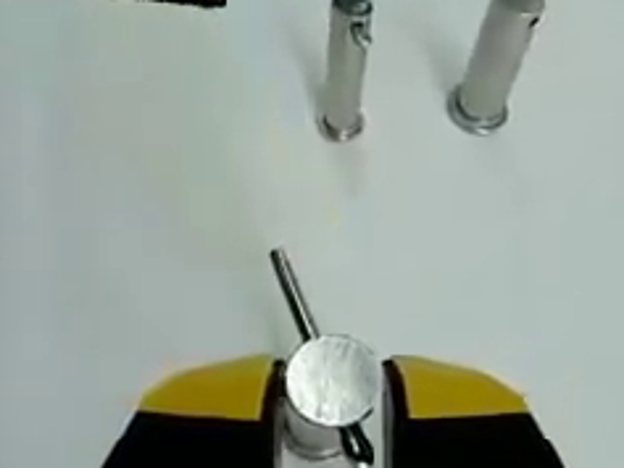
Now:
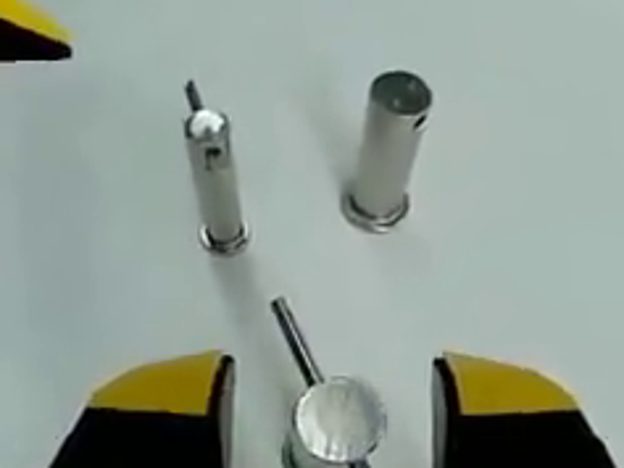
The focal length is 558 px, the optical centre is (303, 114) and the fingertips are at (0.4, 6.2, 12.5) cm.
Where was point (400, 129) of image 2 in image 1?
[515, 28]
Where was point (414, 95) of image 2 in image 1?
out of view
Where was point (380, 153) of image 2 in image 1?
[492, 54]
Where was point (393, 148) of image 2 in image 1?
[505, 49]
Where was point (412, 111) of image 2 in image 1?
[528, 11]
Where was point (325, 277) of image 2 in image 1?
[431, 172]
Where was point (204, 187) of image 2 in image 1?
[337, 66]
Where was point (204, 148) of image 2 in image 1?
[349, 22]
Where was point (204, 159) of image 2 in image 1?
[347, 32]
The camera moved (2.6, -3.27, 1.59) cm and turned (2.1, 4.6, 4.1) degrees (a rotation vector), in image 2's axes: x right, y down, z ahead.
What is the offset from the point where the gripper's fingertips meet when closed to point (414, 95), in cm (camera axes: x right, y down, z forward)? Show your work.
In image 1: out of view, so can't triangulate
Depth by eye ≈ 17.2 cm
Right of the camera = (x - centre x) × depth / focal length = (414 - 303) × 17.2 / 558 = 3.4 cm
Down from the camera = (y - centre y) × depth / focal length = (95 - 114) × 17.2 / 558 = -0.6 cm
From the fingertips = (right, down, depth) - fingertips = (3.4, -0.6, 17.2) - (0.4, 6.2, 12.5) = (3.0, -6.8, 4.7) cm
Between the fingers? no
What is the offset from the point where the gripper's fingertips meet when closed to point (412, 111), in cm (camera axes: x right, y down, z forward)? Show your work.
In image 1: (528, 11)
Lens distortion: too large to triangulate
Depth by eye ≈ 16.9 cm
Right of the camera = (x - centre x) × depth / focal length = (412 - 303) × 16.9 / 558 = 3.3 cm
Down from the camera = (y - centre y) × depth / focal length = (111 - 114) × 16.9 / 558 = -0.1 cm
From the fingertips = (right, down, depth) - fingertips = (3.3, -0.1, 16.9) - (0.4, 6.2, 12.5) = (2.9, -6.3, 4.4) cm
Between the fingers? no
